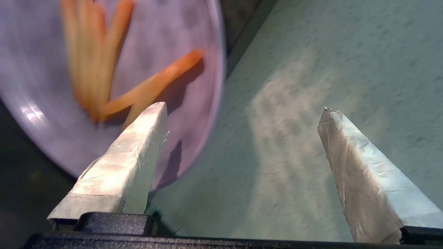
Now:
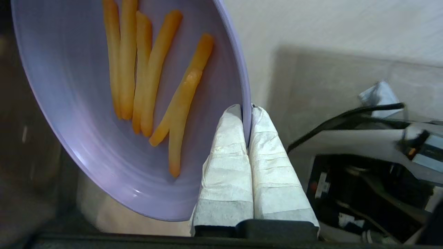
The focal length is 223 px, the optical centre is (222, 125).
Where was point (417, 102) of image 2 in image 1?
out of view
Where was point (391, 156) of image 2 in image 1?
out of view
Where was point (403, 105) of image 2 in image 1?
out of view
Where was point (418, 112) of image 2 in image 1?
out of view
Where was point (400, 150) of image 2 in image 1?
out of view
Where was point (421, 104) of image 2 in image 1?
out of view
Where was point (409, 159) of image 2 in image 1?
out of view
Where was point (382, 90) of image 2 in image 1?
out of view
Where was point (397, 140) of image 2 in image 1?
out of view
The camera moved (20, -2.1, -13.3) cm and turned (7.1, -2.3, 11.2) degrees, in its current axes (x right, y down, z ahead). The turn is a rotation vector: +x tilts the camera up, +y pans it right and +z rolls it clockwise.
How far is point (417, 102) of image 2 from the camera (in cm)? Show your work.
In image 1: out of view, so can't triangulate
Estimated depth ≈ 82.0 cm
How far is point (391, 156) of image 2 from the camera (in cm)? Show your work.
In image 1: out of view, so can't triangulate
Estimated depth ≈ 72.2 cm
